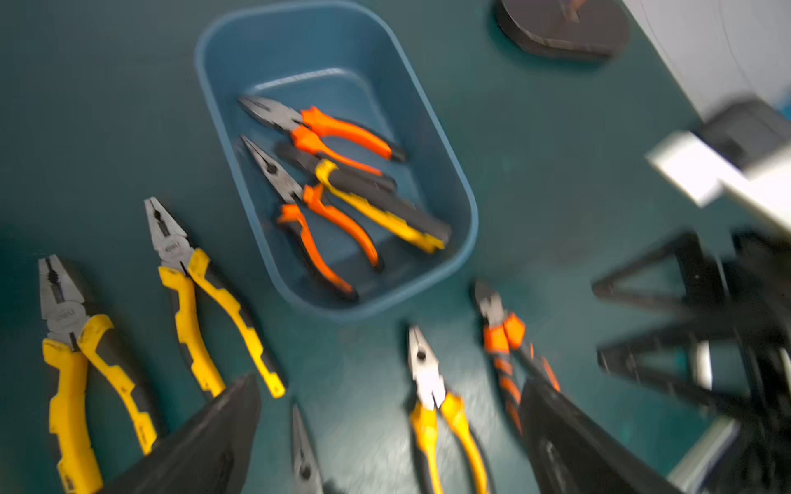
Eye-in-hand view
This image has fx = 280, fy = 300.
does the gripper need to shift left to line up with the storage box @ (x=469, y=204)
no
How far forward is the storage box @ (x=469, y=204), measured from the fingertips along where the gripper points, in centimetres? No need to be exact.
The storage box @ (x=469, y=204) is 15 cm ahead.
